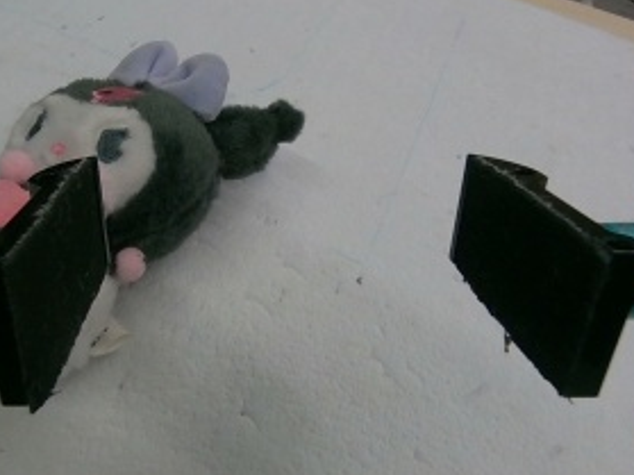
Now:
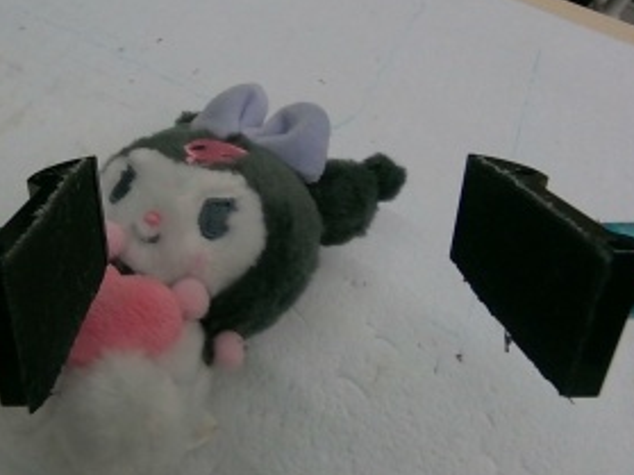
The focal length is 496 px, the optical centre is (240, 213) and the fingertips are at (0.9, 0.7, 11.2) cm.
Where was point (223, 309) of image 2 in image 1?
[121, 224]
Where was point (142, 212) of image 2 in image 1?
[49, 144]
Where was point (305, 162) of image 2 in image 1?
[200, 102]
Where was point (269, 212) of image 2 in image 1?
[159, 139]
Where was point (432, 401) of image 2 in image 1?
[329, 316]
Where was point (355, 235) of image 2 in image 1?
[255, 169]
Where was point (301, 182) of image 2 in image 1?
[197, 120]
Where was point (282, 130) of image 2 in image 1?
[184, 77]
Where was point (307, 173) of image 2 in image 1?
[203, 112]
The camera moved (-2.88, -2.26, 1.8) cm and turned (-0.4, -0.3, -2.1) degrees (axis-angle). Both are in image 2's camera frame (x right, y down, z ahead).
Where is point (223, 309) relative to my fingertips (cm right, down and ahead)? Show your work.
Match in image 1: (121, 224)
Lens distortion: small
Corrected for the turn = (121, 224) rotated by (0.4, 0.3, 2.1) degrees = (123, 216)
Shift in x = 123 − 223 = -100 px
Pixels from centre = 123 − 240 = -117 px
Depth = (focal length × move right − pixels from centre × move ahead) ÷ shift = (496 × (-2.88) − (-117) × 1.8) ÷ (-100) = (-1428.48 − (-210.6)) ÷ (-100) = -1217.88 ÷ (-100) = 12.2 cm
Right of the camera = (x − centre x) × depth ÷ focal length = (223 − 240) × 12.2 ÷ 496 = -0.4 cm
Down from the camera = (y − centre y) × depth ÷ focal length = (309 − 213) × 12.2 ÷ 496 = 2.4 cm
From the fingertips = (right, down, depth) − fingertips = (-0.4, 2.4, 12.2) − (0.9, 0.7, 11.2) = (-1.3, 1.7, 1.0) cm
Between the fingers? no
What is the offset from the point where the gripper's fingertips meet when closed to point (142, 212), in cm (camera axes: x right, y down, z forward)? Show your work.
Match in image 1: (49, 144)
Lens distortion: small
Corrected for the turn = (49, 144) rotated by (0.4, 0.3, 2.1) degrees = (54, 134)
Shift in x = 54 − 142 = -88 px
Pixels from centre = 54 − 240 = -186 px
Depth = (focal length × move right − pixels from centre × move ahead) ÷ shift = (496 × (-2.88) − (-186) × 1.8) ÷ (-88) = (-1428.48 − (-334.8)) ÷ (-88) = -1093.68 ÷ (-88) = 12.4 cm
Right of the camera = (x − centre x) × depth ÷ focal length = (142 − 240) × 12.4 ÷ 496 = -2.5 cm
Down from the camera = (y − centre y) × depth ÷ focal length = (212 − 213) × 12.4 ÷ 496 = 0.0 cm
From the fingertips = (right, down, depth) − fingertips = (-2.5, 0.0, 12.4) − (0.9, 0.7, 11.2) = (-3.4, -0.7, 1.2) cm
Between the fingers? maybe
